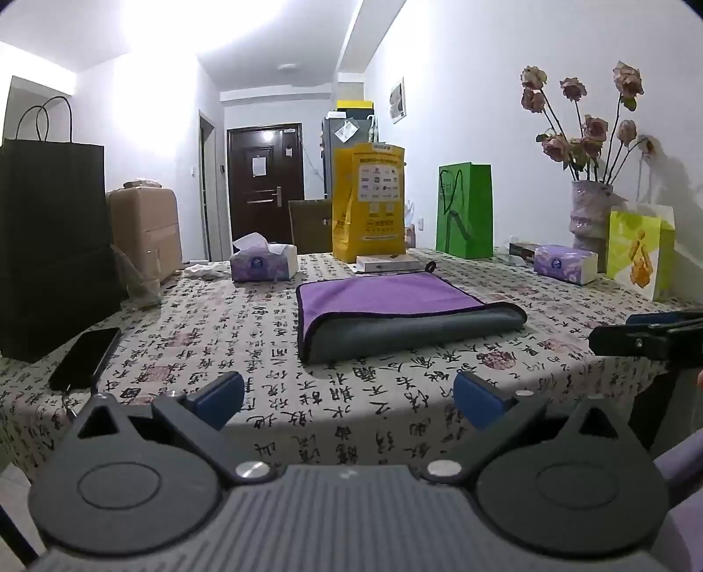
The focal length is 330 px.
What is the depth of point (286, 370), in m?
0.330
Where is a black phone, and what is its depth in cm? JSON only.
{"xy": [81, 368], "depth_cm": 29.0}
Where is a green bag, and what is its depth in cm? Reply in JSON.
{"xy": [465, 201], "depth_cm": 84.8}
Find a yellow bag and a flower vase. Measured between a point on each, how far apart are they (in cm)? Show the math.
Yellow bag: pixel (369, 171), depth ≈ 77.6 cm
Flower vase: pixel (594, 199), depth ≈ 64.3 cm
Offset in the image plane ≈ 57.9 cm
Depth offset = 77.6 - 64.3 = 13.3 cm
Straight-line distance = sqrt(offset in the image plane^2 + depth offset^2) = sqrt(57.9^2 + 13.3^2) = 59.4 cm
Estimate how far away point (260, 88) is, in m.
4.096
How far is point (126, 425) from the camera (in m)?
0.063
